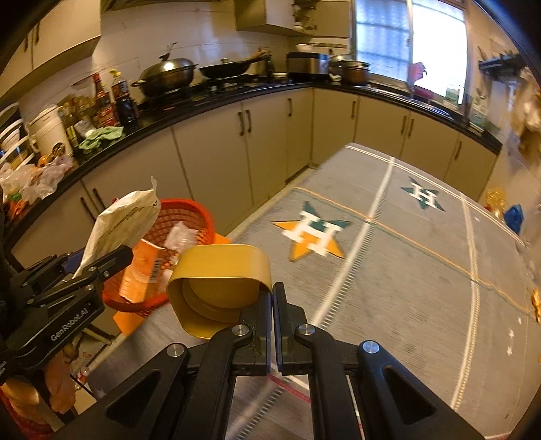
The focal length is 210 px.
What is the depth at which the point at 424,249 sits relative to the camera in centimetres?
23.7

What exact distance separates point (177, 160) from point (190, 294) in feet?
2.529

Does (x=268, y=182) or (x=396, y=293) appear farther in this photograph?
(x=268, y=182)

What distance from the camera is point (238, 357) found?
0.064 metres

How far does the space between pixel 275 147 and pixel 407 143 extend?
912 millimetres

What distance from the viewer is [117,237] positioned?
14.6 cm

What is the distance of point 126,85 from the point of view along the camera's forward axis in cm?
54.4

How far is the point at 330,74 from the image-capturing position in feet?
4.519

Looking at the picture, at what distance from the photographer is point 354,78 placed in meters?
1.230

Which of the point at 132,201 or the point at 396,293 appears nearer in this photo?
the point at 132,201

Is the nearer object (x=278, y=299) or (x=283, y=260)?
(x=278, y=299)

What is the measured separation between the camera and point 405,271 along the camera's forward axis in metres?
0.217

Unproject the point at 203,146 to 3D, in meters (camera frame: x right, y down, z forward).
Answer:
(-0.277, -0.379, 0.819)

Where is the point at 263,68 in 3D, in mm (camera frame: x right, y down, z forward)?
(-29, -1350, 1295)

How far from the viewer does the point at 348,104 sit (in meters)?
1.168

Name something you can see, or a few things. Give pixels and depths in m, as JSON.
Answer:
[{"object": "orange box", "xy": [142, 271], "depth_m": 0.269}, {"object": "crumpled wrapper", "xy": [181, 237], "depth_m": 0.319}, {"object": "packet", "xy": [118, 230], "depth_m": 0.145}, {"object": "gold plastic cup", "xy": [220, 288], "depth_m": 0.127}]

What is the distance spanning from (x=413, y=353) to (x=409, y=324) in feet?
0.115

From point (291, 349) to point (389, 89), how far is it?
6.585ft
